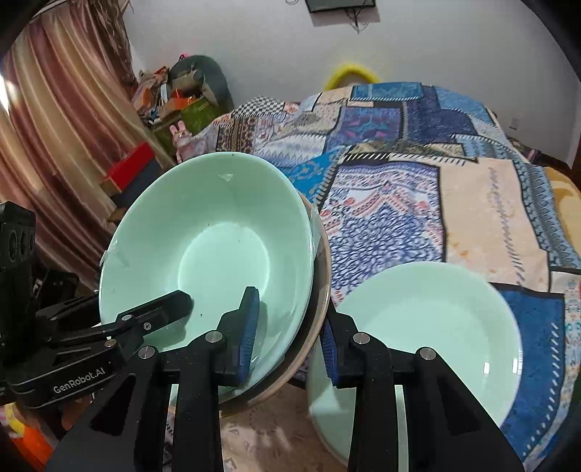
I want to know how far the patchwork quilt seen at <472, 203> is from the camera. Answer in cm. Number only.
21.6
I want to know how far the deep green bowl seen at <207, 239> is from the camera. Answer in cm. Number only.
16.5
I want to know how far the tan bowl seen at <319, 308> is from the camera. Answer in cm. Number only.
9.2
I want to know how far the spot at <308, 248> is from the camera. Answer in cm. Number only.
9.5
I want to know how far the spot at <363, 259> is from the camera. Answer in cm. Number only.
22.6
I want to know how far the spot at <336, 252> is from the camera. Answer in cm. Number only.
25.0
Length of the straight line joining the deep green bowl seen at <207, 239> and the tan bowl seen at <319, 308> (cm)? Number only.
10.8
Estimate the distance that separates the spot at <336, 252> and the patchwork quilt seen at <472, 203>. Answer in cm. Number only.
20.2
